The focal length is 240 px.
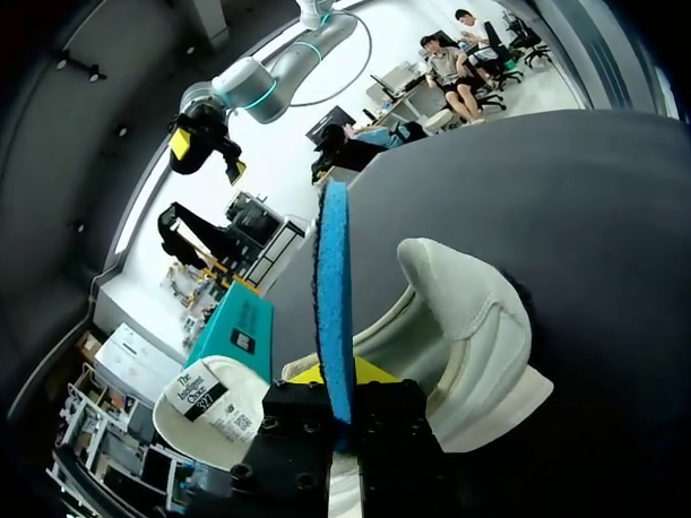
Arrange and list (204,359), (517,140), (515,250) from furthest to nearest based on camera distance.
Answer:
1. (517,140)
2. (515,250)
3. (204,359)

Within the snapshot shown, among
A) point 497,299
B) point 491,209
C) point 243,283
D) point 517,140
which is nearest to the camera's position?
point 497,299

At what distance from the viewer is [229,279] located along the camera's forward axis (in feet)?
8.122

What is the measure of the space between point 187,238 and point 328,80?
267.6 centimetres

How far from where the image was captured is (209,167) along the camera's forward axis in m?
2.576

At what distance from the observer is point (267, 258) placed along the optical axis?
9.660 feet

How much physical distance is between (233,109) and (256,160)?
8.530 ft

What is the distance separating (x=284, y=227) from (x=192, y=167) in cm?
235.4

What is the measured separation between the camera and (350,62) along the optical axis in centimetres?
257.4

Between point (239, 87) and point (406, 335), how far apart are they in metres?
0.522

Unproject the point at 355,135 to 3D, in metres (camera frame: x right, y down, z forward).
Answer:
(0.083, -1.011, 1.765)

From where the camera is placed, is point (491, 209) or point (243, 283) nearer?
point (491, 209)

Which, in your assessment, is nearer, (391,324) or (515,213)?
(391,324)

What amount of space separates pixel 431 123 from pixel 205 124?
2274 mm

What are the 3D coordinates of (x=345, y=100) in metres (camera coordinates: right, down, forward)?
(0.000, -2.150, 2.719)

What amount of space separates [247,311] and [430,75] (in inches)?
123.51

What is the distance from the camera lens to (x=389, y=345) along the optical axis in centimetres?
14.4

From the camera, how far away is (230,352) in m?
0.375

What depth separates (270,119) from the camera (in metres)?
0.471

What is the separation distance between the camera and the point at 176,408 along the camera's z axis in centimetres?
9.7

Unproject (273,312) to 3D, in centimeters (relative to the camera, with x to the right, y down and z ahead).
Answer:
(-20.5, 15.1, 64.3)

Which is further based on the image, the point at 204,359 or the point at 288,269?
the point at 288,269

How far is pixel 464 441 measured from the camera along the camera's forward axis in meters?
0.099
